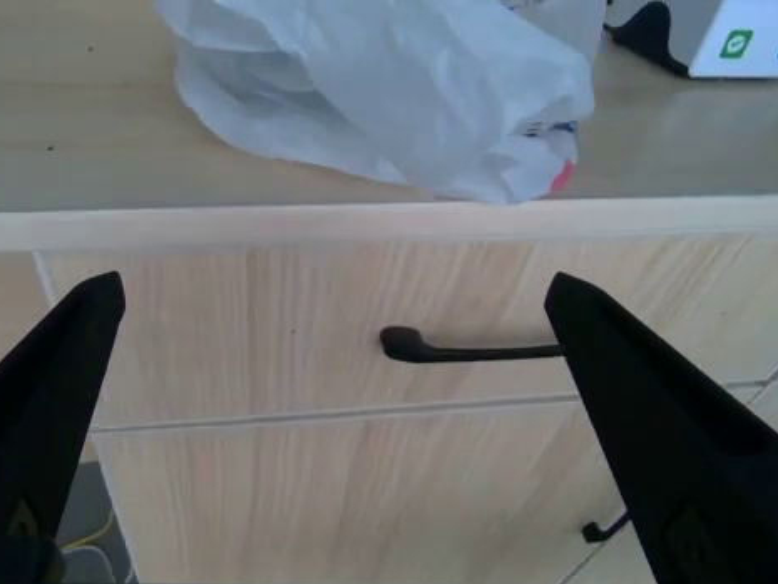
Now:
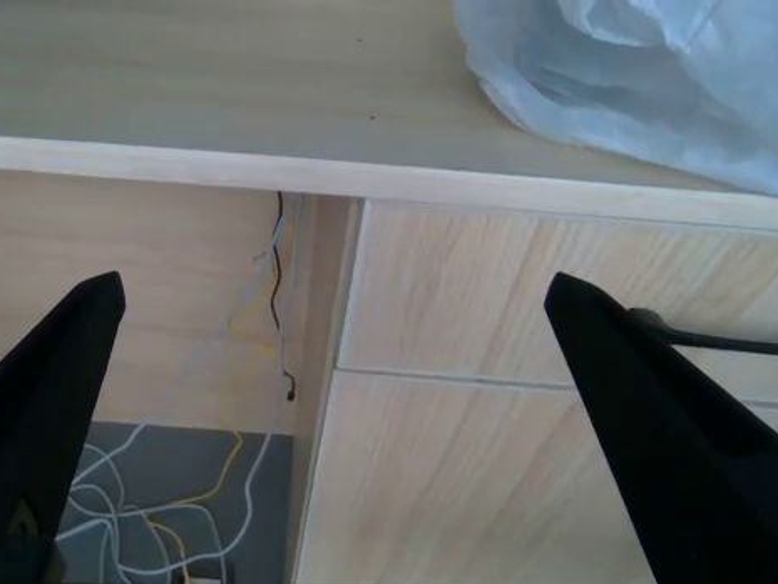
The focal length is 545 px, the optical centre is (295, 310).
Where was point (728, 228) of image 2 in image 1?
[454, 236]
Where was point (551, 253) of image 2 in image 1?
[276, 284]
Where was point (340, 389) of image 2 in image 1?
[107, 449]
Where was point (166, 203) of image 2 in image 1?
hidden
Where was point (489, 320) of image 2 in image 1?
[237, 360]
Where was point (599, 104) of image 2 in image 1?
[295, 114]
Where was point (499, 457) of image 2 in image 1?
[312, 487]
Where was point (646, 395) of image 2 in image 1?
on the gripper
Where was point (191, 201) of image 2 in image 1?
hidden
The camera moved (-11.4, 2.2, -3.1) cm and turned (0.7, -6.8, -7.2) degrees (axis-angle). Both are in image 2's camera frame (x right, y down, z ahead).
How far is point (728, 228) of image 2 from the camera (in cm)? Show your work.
In image 1: (454, 236)
Lens distortion: too large to triangulate
Depth by eye ≈ 27.2 cm
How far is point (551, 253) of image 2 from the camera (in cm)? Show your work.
In image 1: (276, 284)
Lens distortion: small
Without the rotation = (276, 284) rotated by (-0.7, 6.8, 7.2) degrees = (344, 292)
Disparity in x = 344 - 551 = -207 px
Pixels from centre = 344 - 295 = 49 px
Depth = (focal length · move right - pixels from centre · move ahead) / disparity = (545 · (-11.4) - 49 · (-3.1)) / (-207) = (-6213 - (-151.9)) / (-207) = -6061.1 / (-207) = 29.3 cm
